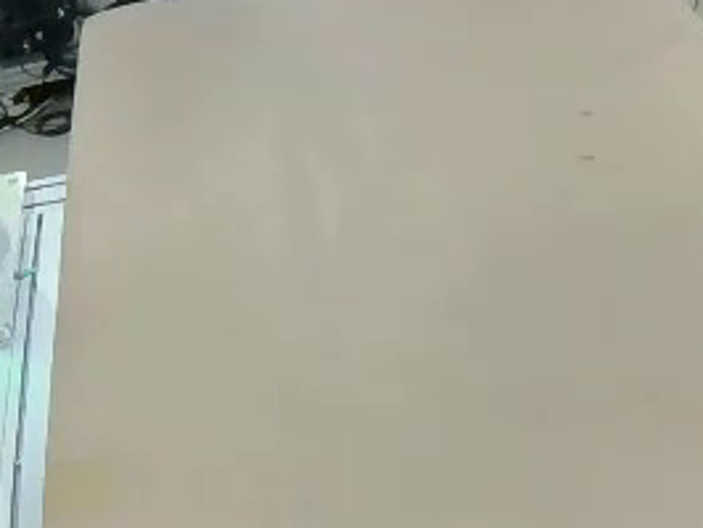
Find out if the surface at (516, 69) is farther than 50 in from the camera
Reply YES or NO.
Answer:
NO
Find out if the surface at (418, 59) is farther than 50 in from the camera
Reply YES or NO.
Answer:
NO
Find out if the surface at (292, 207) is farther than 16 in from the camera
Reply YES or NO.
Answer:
YES
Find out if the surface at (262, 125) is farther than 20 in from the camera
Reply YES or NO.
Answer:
YES
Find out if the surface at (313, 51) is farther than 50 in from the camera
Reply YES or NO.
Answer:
NO
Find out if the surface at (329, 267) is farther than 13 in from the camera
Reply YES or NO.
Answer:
YES
